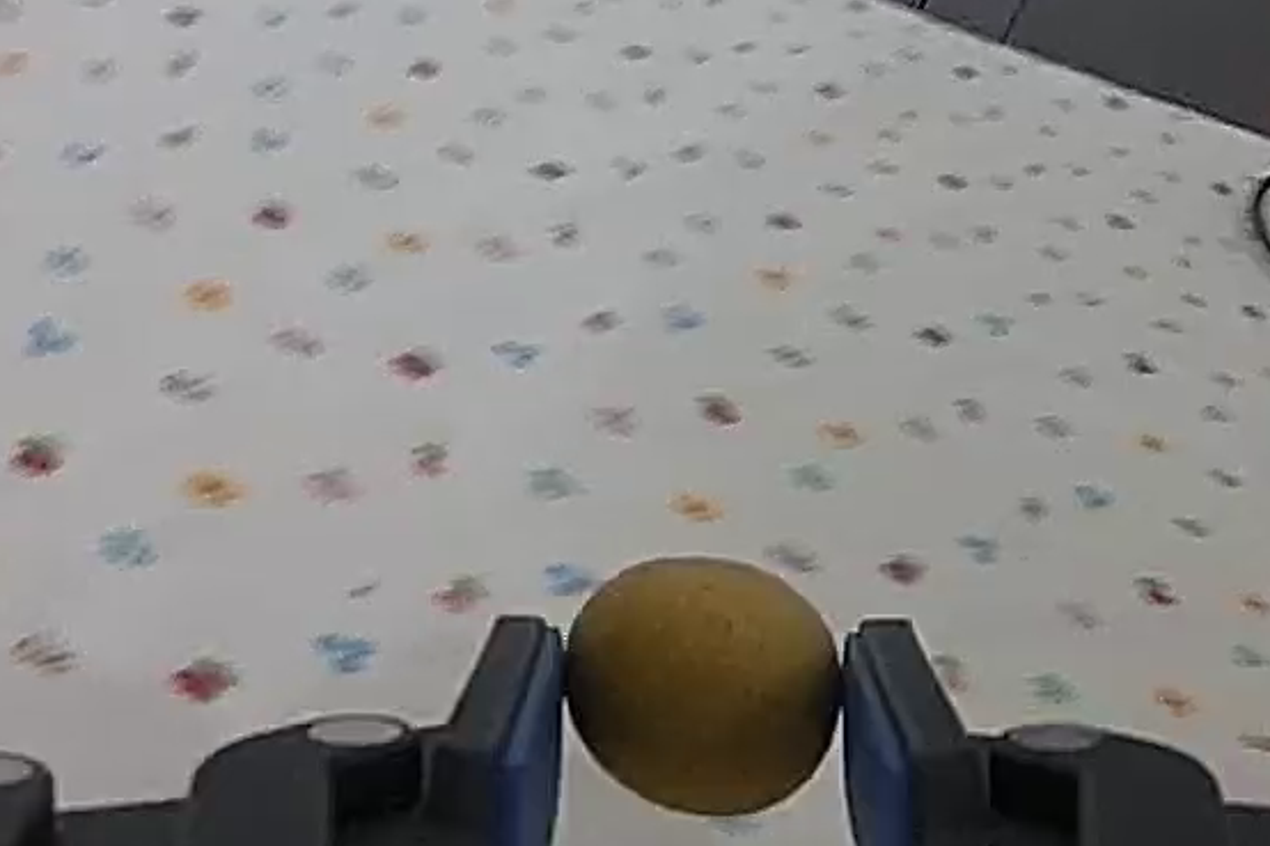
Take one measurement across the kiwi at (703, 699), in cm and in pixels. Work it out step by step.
True size ≈ 2.2 cm
Edges: (703, 558), (703, 817)
Apparent size = 817 - 558 = 259 px
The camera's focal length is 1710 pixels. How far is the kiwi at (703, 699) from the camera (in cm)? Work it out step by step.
Distance = focal length * true size / apparent size = 1710 * 2.2 / 259 = 14.5 cm
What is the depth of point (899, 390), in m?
0.341
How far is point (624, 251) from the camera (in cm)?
34.8
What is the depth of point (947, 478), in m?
0.319
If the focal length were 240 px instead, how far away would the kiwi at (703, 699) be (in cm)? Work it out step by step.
Distance = focal length * true size / apparent size = 240 * 2.2 / 259 = 2.0 cm
